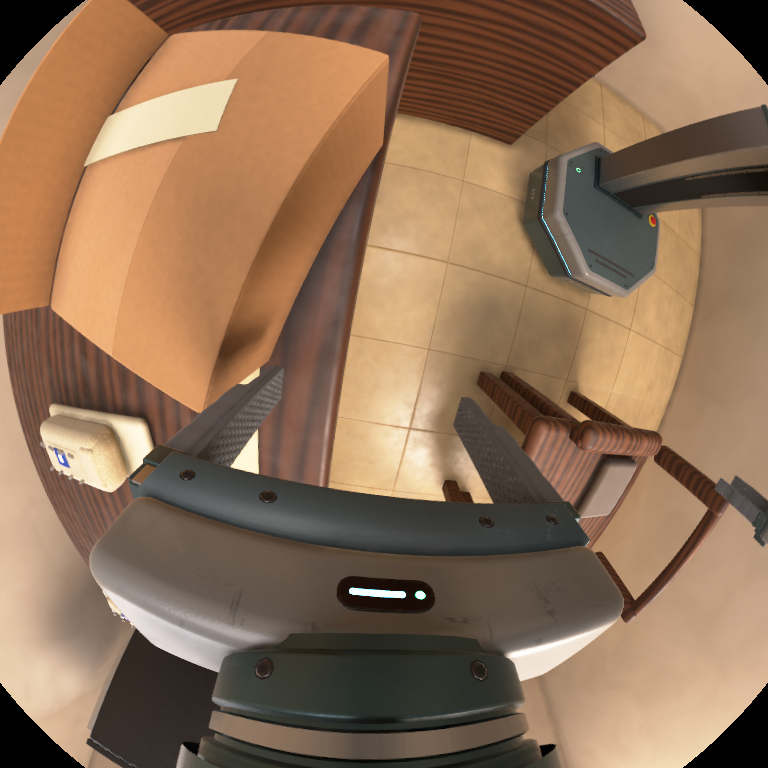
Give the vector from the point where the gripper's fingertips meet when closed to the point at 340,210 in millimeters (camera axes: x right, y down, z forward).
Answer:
(-32, -172, 32)

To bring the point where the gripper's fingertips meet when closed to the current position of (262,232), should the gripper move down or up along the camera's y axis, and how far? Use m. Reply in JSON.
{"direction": "up", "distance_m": 0.088}

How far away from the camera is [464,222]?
0.921 metres

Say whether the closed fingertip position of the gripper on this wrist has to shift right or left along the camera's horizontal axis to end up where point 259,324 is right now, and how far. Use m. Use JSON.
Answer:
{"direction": "left", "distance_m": 0.083}

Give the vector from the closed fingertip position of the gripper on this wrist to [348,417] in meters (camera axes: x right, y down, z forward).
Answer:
(-0.131, 0.123, 0.943)

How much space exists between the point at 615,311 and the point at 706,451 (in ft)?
3.257

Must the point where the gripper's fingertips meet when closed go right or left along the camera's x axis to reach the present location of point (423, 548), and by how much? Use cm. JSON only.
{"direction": "right", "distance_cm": 1.8}

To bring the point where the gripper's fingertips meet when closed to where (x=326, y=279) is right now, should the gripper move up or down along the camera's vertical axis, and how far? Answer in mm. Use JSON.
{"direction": "up", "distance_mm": 111}

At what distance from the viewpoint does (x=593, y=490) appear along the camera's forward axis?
0.675 m

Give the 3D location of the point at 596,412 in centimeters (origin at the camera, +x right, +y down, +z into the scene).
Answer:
(84.8, 11.4, 95.4)

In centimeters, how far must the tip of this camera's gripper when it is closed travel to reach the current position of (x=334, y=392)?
11.2

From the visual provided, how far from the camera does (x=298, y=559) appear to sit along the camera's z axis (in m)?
0.050

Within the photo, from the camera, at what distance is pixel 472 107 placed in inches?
24.66

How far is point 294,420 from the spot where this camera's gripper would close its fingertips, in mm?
146

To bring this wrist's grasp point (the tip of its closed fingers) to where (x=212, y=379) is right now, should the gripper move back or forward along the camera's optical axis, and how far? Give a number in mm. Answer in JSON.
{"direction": "back", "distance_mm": 50}

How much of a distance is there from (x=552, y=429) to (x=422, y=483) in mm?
758

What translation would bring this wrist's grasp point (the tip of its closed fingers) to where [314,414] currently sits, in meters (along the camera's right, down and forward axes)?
(-0.067, 0.024, 0.108)

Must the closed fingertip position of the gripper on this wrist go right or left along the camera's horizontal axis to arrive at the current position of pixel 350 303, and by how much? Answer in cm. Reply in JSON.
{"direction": "left", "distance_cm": 2.4}

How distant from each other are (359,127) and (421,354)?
949mm

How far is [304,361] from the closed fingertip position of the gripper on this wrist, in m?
0.119
